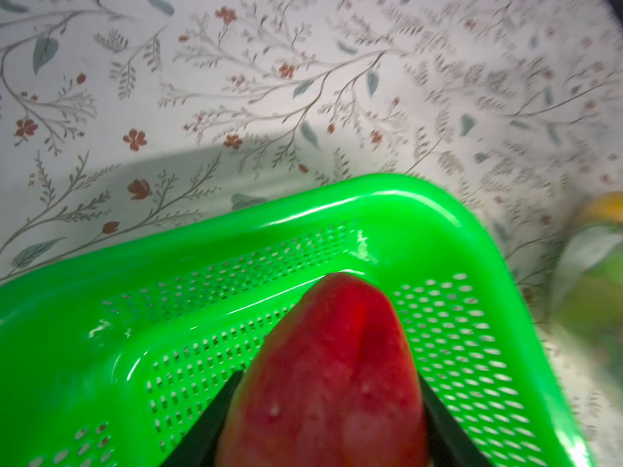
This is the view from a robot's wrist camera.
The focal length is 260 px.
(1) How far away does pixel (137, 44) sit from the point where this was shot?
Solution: 233 mm
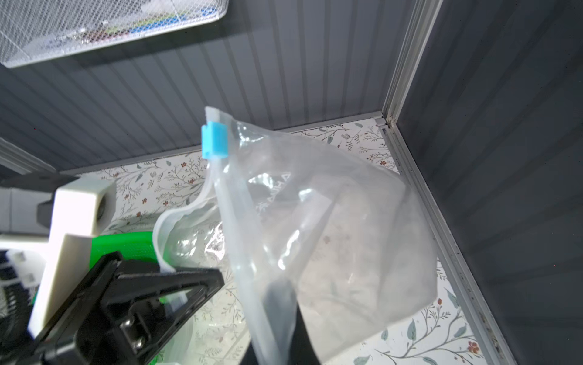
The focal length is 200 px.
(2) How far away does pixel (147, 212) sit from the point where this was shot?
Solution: 580 mm
